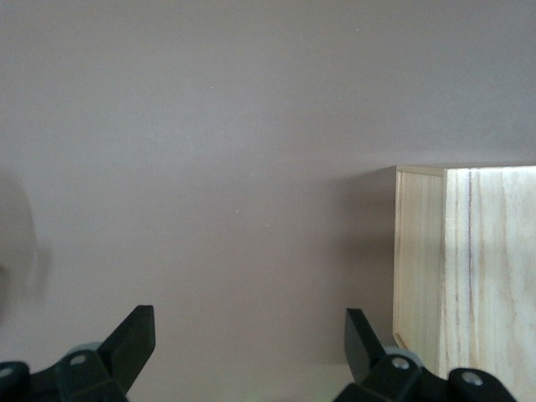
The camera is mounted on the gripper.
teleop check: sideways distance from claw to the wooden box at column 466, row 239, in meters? 0.262m to the right
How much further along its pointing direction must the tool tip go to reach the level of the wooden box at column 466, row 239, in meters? approx. 0.253m
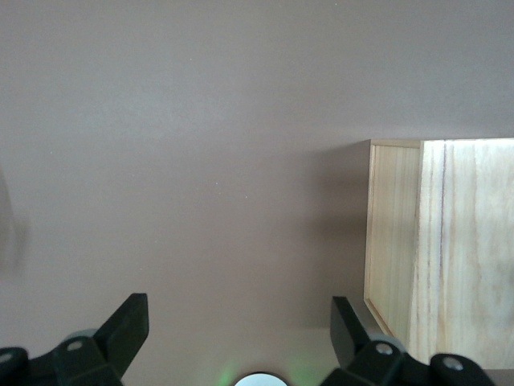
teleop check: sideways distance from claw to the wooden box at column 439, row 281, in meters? 0.269m to the right
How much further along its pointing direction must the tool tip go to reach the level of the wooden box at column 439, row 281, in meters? approx. 0.274m
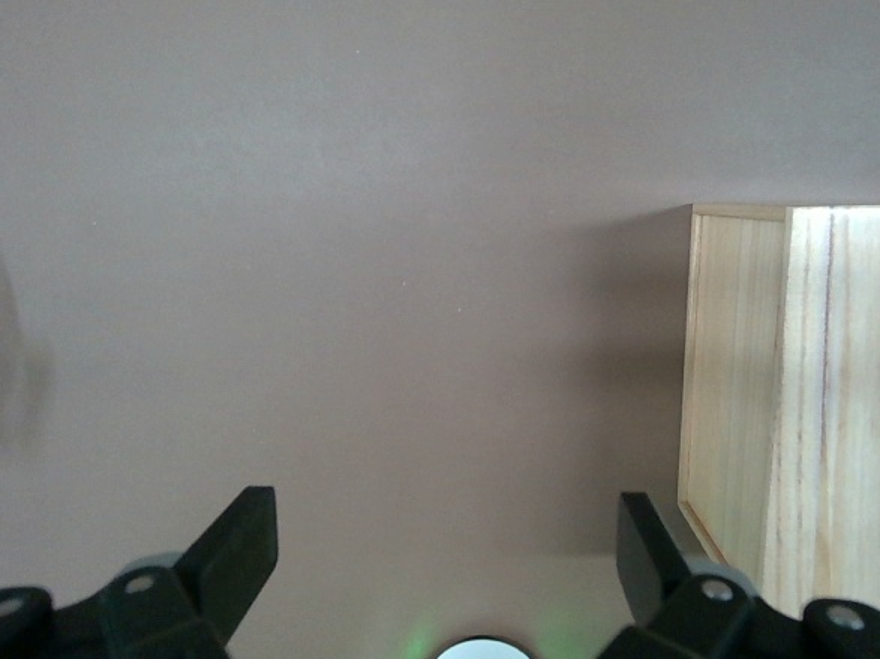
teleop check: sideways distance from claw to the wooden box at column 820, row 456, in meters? 0.266m to the right
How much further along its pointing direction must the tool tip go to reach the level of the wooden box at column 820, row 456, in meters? approx. 0.270m
